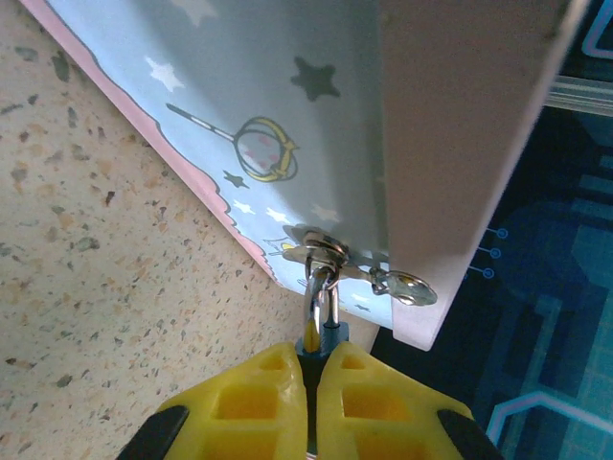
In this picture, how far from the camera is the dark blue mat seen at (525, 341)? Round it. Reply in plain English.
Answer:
From where the picture was taken, the dark blue mat seen at (525, 341) is about 59 centimeters away.
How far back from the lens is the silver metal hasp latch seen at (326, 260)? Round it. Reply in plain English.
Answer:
The depth of the silver metal hasp latch seen at (326, 260) is 10 centimeters.
